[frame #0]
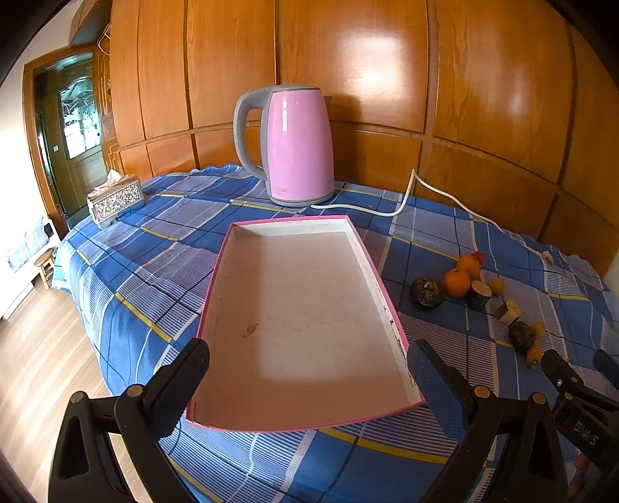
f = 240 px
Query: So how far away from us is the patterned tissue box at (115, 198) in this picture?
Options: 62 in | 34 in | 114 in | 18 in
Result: 18 in
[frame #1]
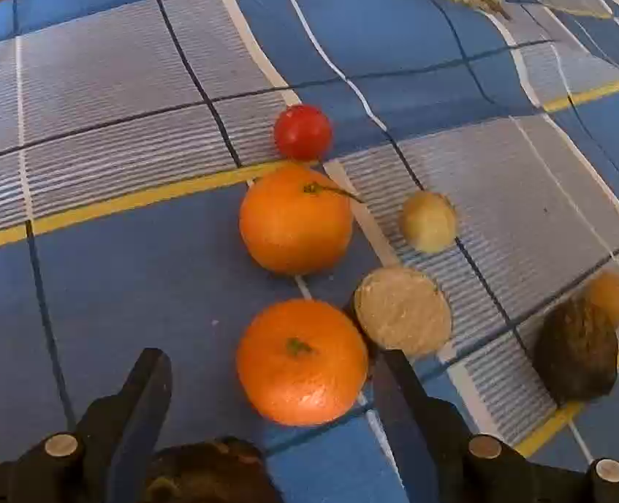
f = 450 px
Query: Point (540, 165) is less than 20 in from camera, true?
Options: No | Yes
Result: Yes
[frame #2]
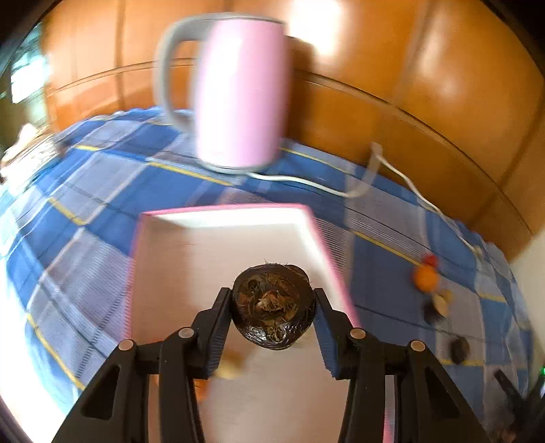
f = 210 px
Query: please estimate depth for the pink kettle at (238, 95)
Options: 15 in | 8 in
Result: 8 in
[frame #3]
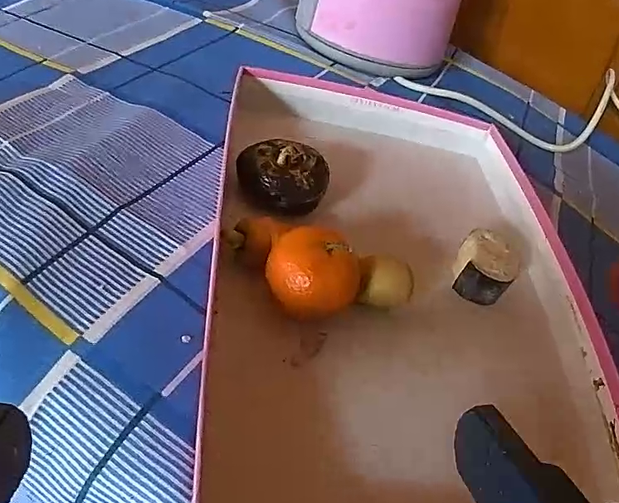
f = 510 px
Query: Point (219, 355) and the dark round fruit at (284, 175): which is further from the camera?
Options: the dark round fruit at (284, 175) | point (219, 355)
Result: the dark round fruit at (284, 175)
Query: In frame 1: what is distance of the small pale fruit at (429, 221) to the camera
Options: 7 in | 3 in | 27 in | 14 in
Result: 7 in
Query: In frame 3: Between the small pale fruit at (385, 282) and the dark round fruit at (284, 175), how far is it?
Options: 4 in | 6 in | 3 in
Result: 3 in
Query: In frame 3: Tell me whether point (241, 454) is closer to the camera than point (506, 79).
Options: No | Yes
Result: Yes
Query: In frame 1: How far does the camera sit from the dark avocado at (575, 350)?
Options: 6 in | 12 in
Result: 6 in
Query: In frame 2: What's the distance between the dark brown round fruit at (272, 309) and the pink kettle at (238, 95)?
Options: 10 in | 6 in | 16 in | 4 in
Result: 10 in
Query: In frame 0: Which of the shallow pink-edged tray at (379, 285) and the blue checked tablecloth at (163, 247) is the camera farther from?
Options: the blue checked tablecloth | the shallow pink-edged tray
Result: the blue checked tablecloth
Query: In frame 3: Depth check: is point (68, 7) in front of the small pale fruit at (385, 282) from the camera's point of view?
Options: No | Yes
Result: No
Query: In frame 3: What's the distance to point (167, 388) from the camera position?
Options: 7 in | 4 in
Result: 7 in
